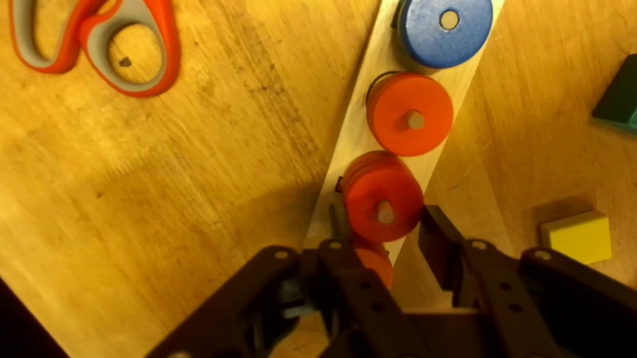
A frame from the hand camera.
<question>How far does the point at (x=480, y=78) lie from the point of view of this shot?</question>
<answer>0.186 meters</answer>
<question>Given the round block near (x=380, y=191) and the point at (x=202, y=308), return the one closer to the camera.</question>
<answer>the point at (x=202, y=308)</answer>
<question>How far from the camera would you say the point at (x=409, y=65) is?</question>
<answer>0.171 meters</answer>
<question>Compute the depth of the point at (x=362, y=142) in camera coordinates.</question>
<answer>0.187 meters</answer>
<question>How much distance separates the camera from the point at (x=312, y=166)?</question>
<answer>0.201 meters</answer>
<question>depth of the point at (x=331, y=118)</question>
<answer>0.192 meters</answer>
